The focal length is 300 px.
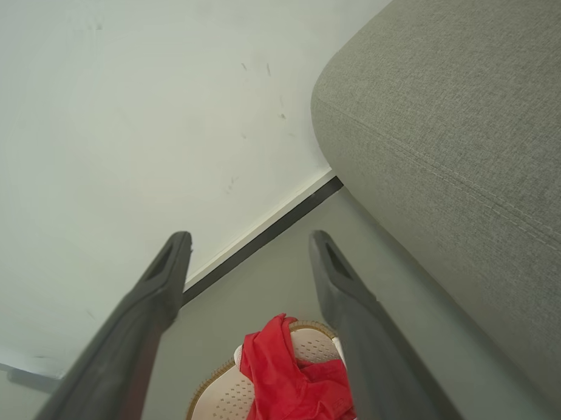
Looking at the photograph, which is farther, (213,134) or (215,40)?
(213,134)

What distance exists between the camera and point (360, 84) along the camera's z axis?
14.56 inches

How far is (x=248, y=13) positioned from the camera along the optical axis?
0.532 metres

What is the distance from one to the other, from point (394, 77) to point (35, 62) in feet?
1.890

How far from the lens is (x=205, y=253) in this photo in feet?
2.579

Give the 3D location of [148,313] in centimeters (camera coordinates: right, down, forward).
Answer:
(-3.5, 2.7, 7.4)

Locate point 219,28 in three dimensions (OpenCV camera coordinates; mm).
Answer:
(-109, -323, 532)

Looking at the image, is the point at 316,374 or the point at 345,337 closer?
the point at 345,337

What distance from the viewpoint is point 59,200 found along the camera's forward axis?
0.614m

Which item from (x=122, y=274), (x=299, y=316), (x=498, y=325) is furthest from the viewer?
(x=122, y=274)

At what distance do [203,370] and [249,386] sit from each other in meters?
0.242

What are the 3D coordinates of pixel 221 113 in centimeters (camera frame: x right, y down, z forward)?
(-12.1, -19.8, 61.0)

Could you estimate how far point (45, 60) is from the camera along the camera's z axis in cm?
48.5

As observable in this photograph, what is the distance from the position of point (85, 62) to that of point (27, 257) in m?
0.496

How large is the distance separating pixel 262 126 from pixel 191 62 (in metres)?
0.183

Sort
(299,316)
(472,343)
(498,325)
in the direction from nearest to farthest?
(498,325)
(472,343)
(299,316)

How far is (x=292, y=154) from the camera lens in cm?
69.7

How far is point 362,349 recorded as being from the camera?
0.225 ft

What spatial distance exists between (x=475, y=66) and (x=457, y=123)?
0.175ft

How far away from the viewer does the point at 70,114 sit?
21.13 inches

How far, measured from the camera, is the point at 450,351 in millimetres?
435

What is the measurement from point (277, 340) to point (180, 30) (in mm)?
549

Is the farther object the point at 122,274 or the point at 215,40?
the point at 122,274
